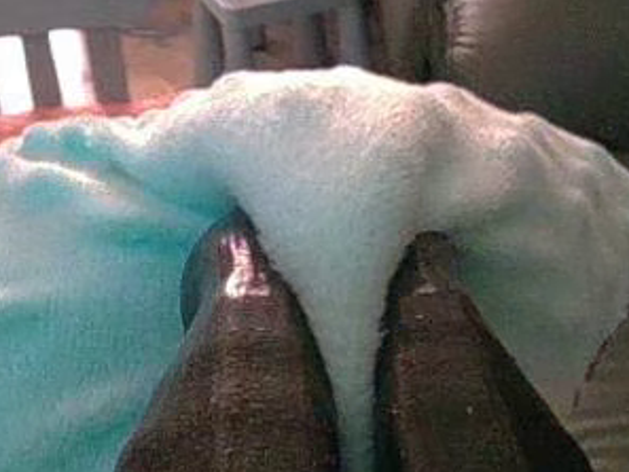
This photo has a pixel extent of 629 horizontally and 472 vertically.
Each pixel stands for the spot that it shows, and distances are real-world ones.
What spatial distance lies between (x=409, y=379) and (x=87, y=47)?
1.22 meters

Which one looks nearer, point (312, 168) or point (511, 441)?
point (511, 441)

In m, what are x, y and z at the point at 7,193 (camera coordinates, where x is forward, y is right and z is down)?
(0.123, -0.045, -0.006)

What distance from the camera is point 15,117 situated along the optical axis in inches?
46.30

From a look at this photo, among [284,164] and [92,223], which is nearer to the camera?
[284,164]

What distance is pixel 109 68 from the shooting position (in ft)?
4.03

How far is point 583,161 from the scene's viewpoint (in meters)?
0.14

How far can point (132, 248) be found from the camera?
11.0 centimetres

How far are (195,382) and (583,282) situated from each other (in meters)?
0.07

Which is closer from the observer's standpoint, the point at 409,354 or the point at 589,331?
the point at 409,354

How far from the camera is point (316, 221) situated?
0.273ft

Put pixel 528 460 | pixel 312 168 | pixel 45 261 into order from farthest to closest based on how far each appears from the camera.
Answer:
pixel 45 261, pixel 312 168, pixel 528 460

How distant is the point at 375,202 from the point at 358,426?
0.87 inches

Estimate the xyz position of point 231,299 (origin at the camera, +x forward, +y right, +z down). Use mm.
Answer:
(76, -7, 5)

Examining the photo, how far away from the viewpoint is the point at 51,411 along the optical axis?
95mm

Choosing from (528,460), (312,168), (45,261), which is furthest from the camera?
(45,261)

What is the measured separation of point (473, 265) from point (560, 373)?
0.105 feet

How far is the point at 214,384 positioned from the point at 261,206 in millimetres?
26

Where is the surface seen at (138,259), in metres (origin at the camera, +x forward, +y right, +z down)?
(0.109, -0.023, 0.003)

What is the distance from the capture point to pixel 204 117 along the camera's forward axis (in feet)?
0.35

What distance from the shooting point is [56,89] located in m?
1.23

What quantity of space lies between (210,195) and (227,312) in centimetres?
3.3

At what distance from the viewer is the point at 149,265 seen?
109 mm
